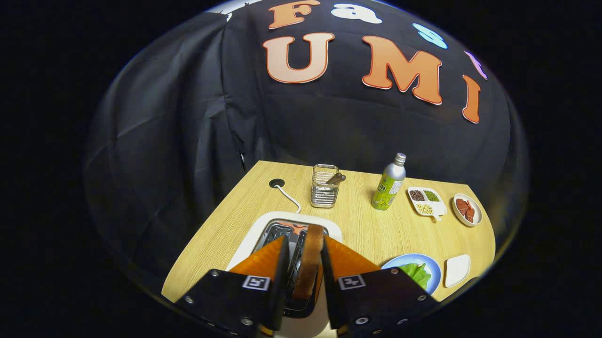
- What distance separates the toaster at (263, 234) from the camera in millimeters? Number only.
= 173
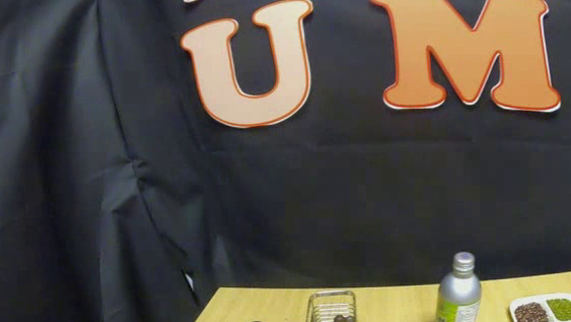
- What distance separates pixel (330, 168) from the camera in millimeters? Number only.
= 720
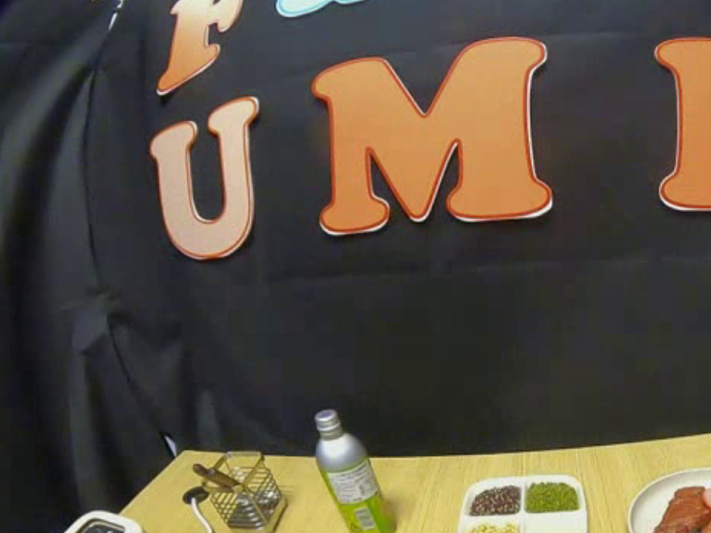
- What distance separates the green-labelled bottle at (351, 478) from the camera in millimeters? Number only.
= 540
